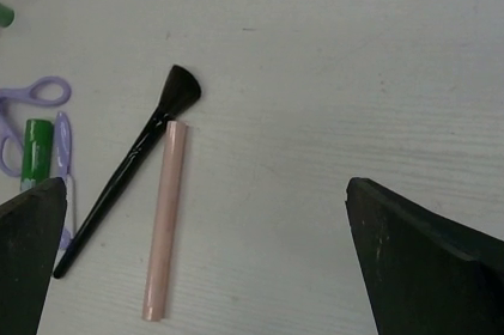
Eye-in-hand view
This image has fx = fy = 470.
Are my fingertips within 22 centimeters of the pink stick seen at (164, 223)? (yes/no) Yes.
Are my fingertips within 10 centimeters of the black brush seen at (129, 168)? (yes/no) No.
